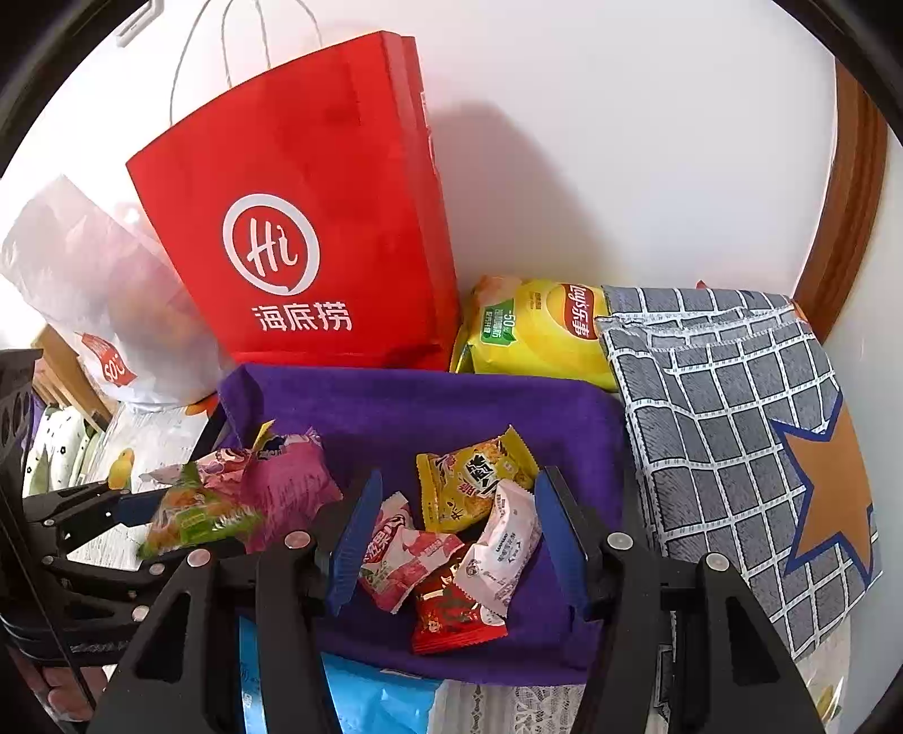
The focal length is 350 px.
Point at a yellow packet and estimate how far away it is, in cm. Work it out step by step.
Position in the image: (474, 480)
Edges: (466, 447), (486, 516)
Apparent size = sqrt((486 - 466)**2 + (516 - 447)**2) = 72 px
True size ~ 4.4 cm
Depth = focal length * true size / apparent size = 350 * 4.4 / 72 = 21.4 cm
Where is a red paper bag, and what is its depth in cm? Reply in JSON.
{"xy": [316, 237], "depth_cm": 19.3}
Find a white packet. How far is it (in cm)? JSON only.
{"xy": [503, 548], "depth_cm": 17.9}
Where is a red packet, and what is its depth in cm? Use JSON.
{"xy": [452, 610], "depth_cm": 16.8}
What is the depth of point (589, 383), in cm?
26.5
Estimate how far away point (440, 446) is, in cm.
25.9
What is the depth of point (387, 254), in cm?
19.9
